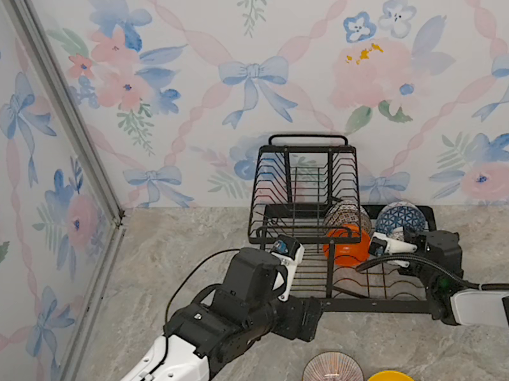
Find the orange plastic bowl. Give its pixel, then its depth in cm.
(344, 232), 83.7 cm
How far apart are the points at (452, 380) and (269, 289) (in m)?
0.504
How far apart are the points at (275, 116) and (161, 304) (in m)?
0.488
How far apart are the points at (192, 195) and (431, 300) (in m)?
0.693
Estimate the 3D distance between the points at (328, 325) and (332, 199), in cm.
30.6
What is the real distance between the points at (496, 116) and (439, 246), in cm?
40.8
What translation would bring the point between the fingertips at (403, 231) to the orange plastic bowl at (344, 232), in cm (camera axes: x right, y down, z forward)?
-14.4, 1.7, -22.3
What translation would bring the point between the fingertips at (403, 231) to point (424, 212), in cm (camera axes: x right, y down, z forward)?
5.9, -4.8, 5.3
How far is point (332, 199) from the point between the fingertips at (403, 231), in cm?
19.0
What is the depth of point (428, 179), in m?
1.201
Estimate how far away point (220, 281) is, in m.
1.091
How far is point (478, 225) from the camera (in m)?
1.214
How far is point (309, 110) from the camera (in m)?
1.046
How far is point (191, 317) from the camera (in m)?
0.562
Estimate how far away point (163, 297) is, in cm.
106.7
